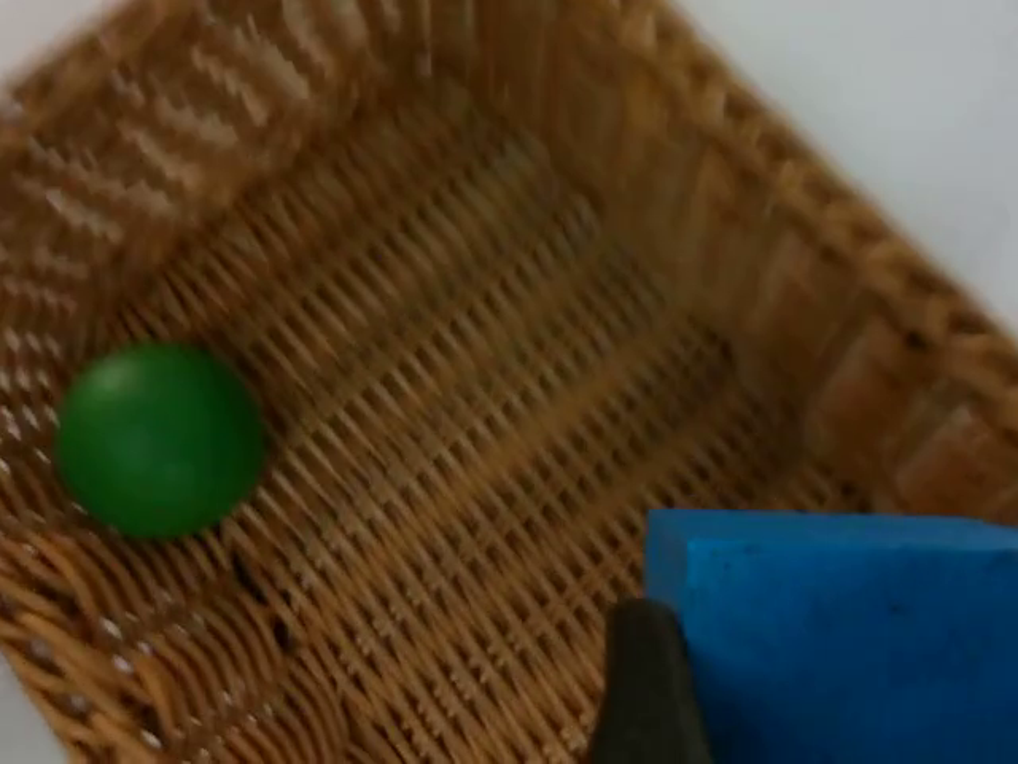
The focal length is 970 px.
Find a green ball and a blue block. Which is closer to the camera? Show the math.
Green ball: at (161, 438), depth ≈ 21.5 cm
Blue block: at (835, 639), depth ≈ 11.0 cm
Comparison: 11.0 < 21.5
Closer: blue block
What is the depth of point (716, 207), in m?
0.211
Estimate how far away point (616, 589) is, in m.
0.231
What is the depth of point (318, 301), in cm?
25.0
